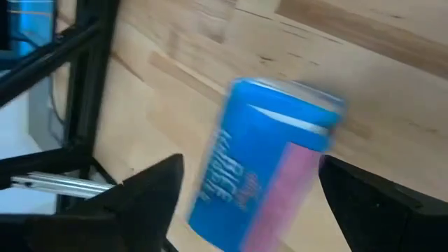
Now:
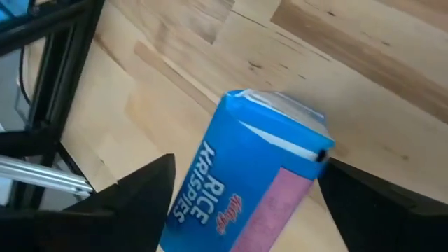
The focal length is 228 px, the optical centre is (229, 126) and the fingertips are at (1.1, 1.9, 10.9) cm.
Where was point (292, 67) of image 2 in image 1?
[303, 55]
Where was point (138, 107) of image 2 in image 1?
[158, 114]
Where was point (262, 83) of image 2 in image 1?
[275, 75]
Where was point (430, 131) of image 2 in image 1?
out of view
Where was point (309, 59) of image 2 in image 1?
[319, 44]
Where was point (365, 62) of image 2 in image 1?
[376, 39]
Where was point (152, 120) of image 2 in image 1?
[173, 123]
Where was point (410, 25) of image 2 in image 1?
out of view
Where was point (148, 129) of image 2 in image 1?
[170, 132]
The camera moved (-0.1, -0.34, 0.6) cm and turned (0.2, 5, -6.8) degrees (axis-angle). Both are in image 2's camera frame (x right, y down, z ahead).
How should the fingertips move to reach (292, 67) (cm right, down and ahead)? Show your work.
Same point in image 1: (303, 55)
Lens distortion: small
With the camera's turn undone = (303, 55) rotated by (-0.2, -5, 6.8) degrees = (289, 66)
Disparity in x = 289 - 292 = -3 px, too small to triangulate
Depth by eye ≈ 18.4 cm
Right of the camera = (x - centre x) × depth / focal length = (292 - 229) × 18.4 / 228 = 5.1 cm
Down from the camera = (y - centre y) × depth / focal length = (67 - 126) × 18.4 / 228 = -4.8 cm
From the fingertips = (right, down, depth) - fingertips = (5.1, -4.8, 18.4) - (1.1, 1.9, 10.9) = (4.0, -6.7, 7.5) cm
Would the fingertips close on that exact spot? no
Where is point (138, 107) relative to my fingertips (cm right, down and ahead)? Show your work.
Same point in image 1: (158, 114)
Lens distortion: small
With the camera's turn undone = (158, 114) rotated by (-0.2, -5, 6.8) degrees = (138, 105)
Disparity in y = 105 - 107 = -2 px, too small to triangulate
Depth by eye ≈ 27.8 cm
Right of the camera = (x - centre x) × depth / focal length = (138 - 229) × 27.8 / 228 = -11.1 cm
Down from the camera = (y - centre y) × depth / focal length = (107 - 126) × 27.8 / 228 = -2.3 cm
From the fingertips = (right, down, depth) - fingertips = (-11.1, -2.3, 27.8) - (1.1, 1.9, 10.9) = (-12.2, -4.2, 16.9) cm
Would the fingertips close on that exact spot? no
